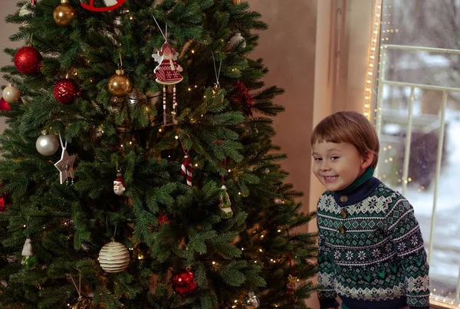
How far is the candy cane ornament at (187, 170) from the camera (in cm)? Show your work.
Edges: (186, 154), (188, 185)
True span: about 9.2 cm
Apparent span = sqrt((188 - 186)^2 + (185 - 154)^2) = 31 px
Focal length: about 1270 px
Distance = focal length * true span / apparent span = 1270 * 9.2 / 31 = 376.9 cm
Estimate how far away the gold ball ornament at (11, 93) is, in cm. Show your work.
Edges: (9, 84), (9, 103)
True span: about 5.7 cm
Apparent span = 103 - 84 = 19 px
Distance = focal length * true span / apparent span = 1270 * 5.7 / 19 = 381.0 cm
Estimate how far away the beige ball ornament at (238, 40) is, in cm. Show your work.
Edges: (229, 41), (245, 42)
True span: about 5.0 cm
Apparent span = sqrt((245 - 229)^2 + (42 - 41)^2) = 16 px
Distance = focal length * true span / apparent span = 1270 * 5.0 / 16 = 396.9 cm
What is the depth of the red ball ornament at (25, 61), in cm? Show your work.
Edges: (27, 46), (27, 74)
True span: about 8.4 cm
Apparent span = 74 - 46 = 28 px
Distance = focal length * true span / apparent span = 1270 * 8.4 / 28 = 381.0 cm
